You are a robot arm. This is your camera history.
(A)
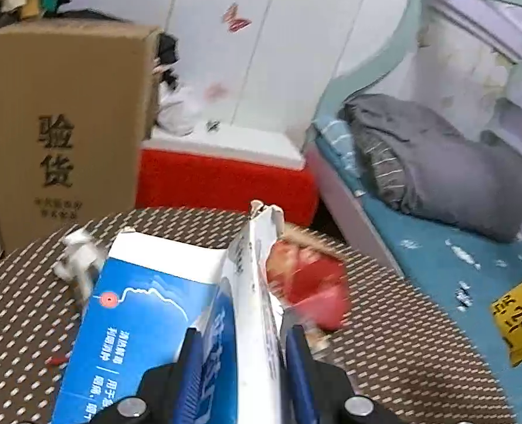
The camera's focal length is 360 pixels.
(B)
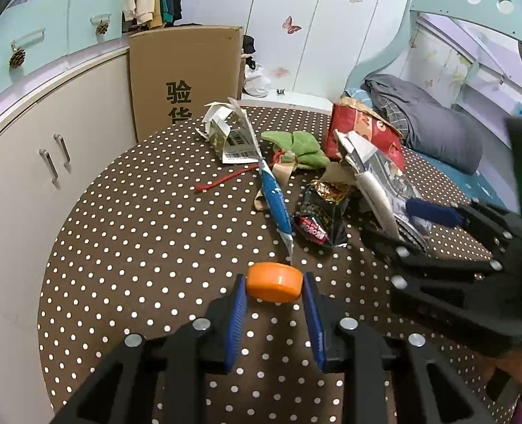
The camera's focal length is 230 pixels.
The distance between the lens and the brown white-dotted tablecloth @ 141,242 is 0.15 metres.
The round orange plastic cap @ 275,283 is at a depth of 0.10 metres.
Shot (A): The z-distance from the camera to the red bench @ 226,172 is 1.41 metres.
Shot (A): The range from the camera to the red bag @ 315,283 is 0.33 metres.
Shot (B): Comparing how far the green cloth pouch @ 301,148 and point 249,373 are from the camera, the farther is the green cloth pouch @ 301,148.
